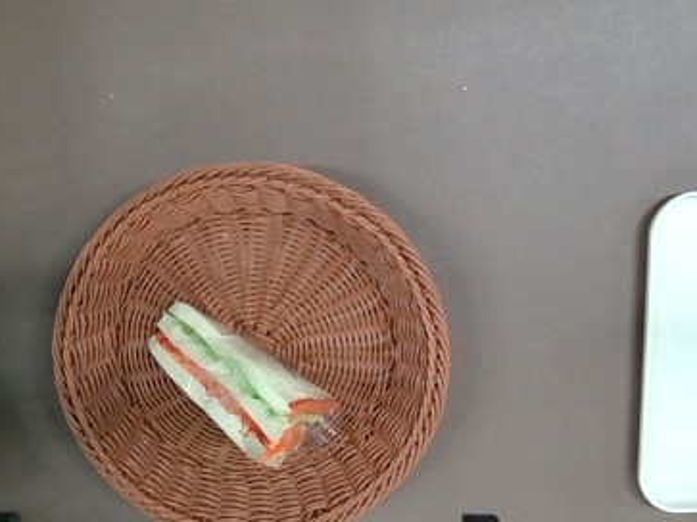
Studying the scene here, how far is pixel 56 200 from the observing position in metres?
0.572

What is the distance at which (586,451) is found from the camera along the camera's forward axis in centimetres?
62.1

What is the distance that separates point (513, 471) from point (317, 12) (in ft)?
1.307

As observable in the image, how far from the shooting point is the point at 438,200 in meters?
0.582

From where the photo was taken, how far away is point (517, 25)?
0.562 metres

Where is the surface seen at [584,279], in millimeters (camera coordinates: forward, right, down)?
(596, 184, 15)

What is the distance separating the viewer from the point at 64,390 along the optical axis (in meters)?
0.542

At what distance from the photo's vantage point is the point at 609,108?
1.885ft

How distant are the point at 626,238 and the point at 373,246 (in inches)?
8.01

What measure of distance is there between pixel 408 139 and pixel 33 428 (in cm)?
38.7

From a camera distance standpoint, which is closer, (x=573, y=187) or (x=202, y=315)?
(x=202, y=315)

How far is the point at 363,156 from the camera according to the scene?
0.574 metres

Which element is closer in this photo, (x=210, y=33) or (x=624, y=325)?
(x=210, y=33)

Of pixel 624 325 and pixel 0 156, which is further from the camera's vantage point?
pixel 624 325

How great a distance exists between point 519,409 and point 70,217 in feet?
1.287

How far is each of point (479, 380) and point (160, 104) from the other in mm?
333

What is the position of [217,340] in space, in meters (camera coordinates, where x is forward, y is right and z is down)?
(0.528, -0.094, 0.057)

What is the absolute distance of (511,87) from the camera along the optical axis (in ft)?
1.869

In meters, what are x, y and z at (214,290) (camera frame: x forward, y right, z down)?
(0.573, -0.105, 0.023)

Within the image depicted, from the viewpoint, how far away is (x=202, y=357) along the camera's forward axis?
1.716 ft

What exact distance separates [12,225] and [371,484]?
34.6cm
